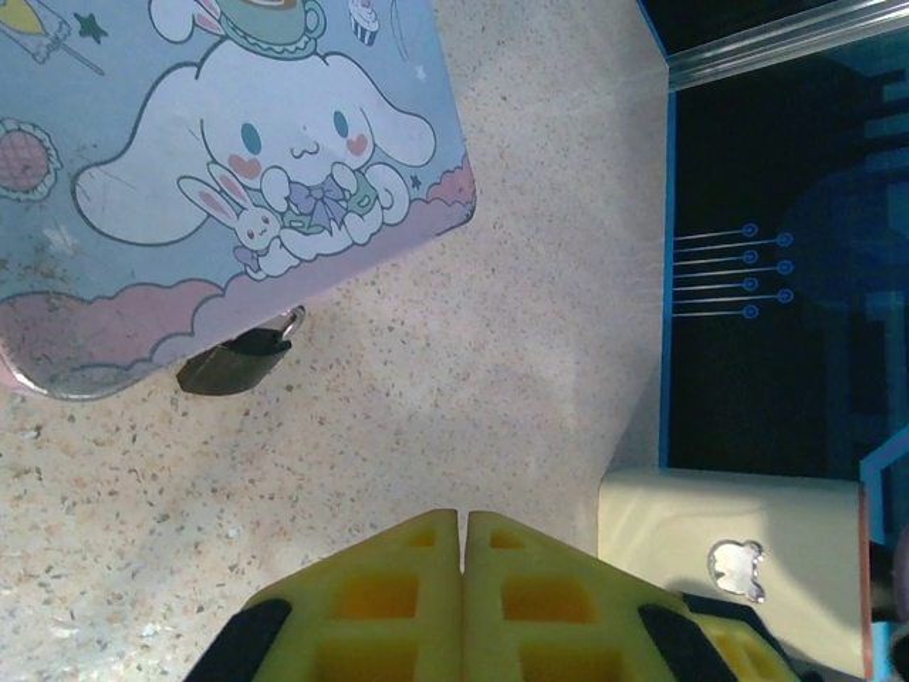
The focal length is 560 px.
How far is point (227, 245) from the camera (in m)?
0.14
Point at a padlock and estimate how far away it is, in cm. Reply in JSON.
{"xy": [235, 365], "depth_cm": 19.6}
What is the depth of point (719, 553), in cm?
44.2
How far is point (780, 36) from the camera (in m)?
0.70
